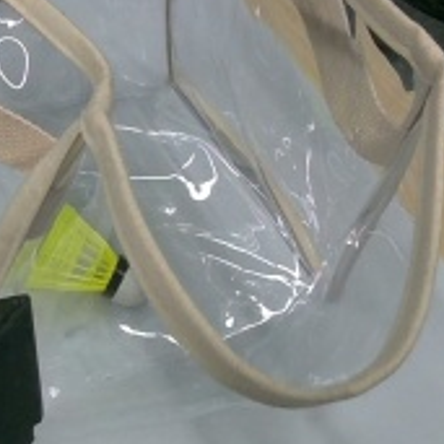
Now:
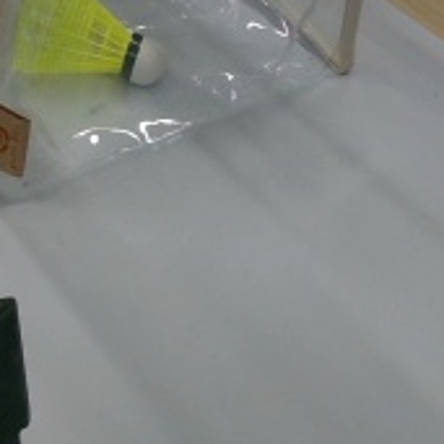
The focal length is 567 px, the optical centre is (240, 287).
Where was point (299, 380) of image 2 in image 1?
out of view
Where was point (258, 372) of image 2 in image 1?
out of view
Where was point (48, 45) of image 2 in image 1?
[33, 266]
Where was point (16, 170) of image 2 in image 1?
out of view
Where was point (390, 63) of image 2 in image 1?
[382, 290]
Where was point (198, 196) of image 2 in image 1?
out of view
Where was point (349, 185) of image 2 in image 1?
out of view
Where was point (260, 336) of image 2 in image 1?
out of view
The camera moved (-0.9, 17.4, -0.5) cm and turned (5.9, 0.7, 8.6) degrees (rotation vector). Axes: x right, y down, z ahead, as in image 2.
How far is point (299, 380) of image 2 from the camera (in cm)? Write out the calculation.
Same point in image 1: out of view, so can't triangulate
Depth ≈ 24.7 cm
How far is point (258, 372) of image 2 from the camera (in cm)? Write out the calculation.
Same point in image 1: out of view, so can't triangulate
Depth ≈ 24.7 cm
